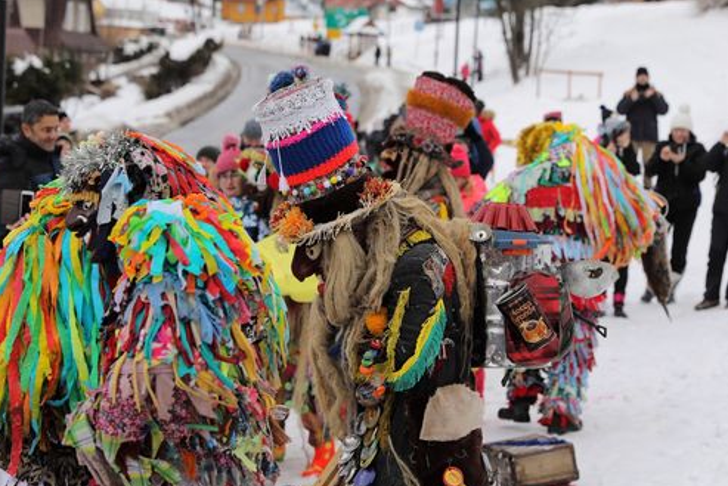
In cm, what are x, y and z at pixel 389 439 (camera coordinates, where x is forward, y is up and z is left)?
(374, -62, -8)

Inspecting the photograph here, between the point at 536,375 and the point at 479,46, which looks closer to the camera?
the point at 536,375

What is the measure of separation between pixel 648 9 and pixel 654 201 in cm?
3944

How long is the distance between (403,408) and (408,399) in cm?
3

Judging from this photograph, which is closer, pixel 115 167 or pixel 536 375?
pixel 115 167

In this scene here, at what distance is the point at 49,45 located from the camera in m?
49.6

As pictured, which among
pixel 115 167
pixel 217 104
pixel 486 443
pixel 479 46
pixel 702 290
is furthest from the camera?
pixel 479 46

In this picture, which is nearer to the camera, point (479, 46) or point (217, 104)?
point (217, 104)

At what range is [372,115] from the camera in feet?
118

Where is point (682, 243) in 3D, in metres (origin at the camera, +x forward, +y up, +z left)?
(12.66, 0.00, -3.41)

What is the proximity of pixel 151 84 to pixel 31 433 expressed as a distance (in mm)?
36448

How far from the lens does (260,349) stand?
3624 millimetres

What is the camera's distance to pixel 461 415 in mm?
3603

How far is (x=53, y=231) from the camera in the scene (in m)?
3.62

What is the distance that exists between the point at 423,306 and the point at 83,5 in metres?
54.6

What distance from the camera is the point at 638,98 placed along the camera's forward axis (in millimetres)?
17536

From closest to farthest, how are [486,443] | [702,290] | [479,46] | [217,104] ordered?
[486,443] → [702,290] → [217,104] → [479,46]

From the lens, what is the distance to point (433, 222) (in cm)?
378

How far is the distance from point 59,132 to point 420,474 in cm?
502

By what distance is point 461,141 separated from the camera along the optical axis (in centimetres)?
936

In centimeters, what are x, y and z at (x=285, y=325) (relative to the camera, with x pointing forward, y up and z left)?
(369, -26, 24)

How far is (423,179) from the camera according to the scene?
6.80 meters

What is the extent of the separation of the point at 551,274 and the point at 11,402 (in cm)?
176
